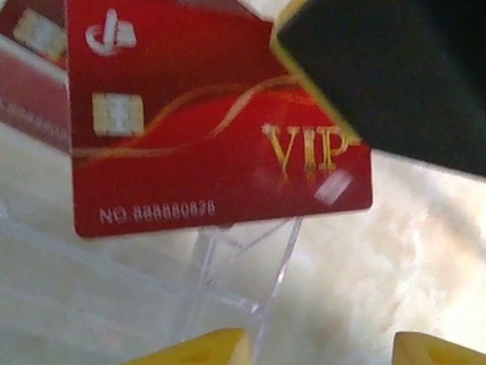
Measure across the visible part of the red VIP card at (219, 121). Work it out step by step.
Real span ≈ 5.2 cm
Edge pixels: (215, 12), (223, 222)
Span in the image = √((223 − 215)² + (222 − 12)²) = 210 px
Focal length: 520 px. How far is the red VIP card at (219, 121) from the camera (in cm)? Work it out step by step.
Depth = focal length × real span ÷ span in the image = 520 × 5.2 ÷ 210 = 12.9 cm
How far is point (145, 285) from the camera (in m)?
0.185
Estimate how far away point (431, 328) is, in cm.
29.0
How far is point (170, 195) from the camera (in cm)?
12.1
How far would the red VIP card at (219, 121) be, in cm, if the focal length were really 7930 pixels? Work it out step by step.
Depth = focal length × real span ÷ span in the image = 7930 × 5.2 ÷ 210 = 196.4 cm
